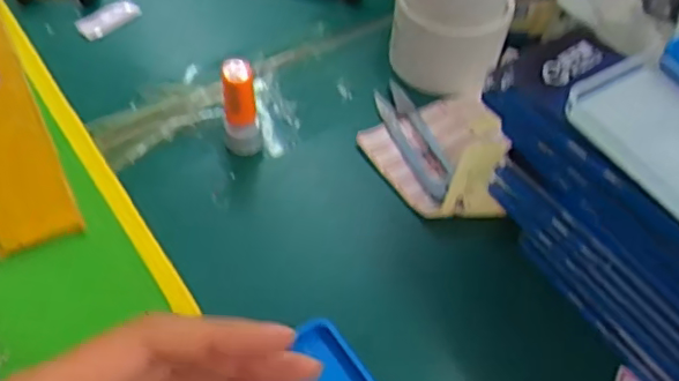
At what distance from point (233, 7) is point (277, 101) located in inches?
4.39

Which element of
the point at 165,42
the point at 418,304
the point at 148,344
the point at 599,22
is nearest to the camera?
the point at 148,344

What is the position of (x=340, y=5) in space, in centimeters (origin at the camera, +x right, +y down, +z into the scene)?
(0.0, -14.0, 49.7)

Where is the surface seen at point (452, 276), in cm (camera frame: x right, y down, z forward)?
(6.3, 4.8, 37.1)

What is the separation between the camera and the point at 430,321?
368mm

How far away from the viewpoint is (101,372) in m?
0.21

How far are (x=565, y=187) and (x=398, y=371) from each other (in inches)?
5.51

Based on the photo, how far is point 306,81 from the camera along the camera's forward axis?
0.45 m

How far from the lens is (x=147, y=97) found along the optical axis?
0.43 metres

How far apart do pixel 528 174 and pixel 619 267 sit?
0.207 feet

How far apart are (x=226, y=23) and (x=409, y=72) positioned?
145 millimetres

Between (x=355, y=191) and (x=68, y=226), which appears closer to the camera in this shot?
(x=68, y=226)

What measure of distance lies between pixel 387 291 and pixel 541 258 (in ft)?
0.29

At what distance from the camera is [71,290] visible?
32.0cm

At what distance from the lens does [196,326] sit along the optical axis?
21.4cm

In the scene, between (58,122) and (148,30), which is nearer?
(58,122)

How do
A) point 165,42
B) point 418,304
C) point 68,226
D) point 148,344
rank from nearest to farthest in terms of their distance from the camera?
1. point 148,344
2. point 68,226
3. point 418,304
4. point 165,42

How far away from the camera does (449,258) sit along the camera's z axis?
372 mm

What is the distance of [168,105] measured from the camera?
0.43m

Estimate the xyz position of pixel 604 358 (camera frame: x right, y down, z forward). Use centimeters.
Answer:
(13.5, 8.6, 33.6)

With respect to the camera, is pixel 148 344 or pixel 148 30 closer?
pixel 148 344

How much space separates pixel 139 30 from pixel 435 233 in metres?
0.27

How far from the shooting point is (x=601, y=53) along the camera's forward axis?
29.8 centimetres
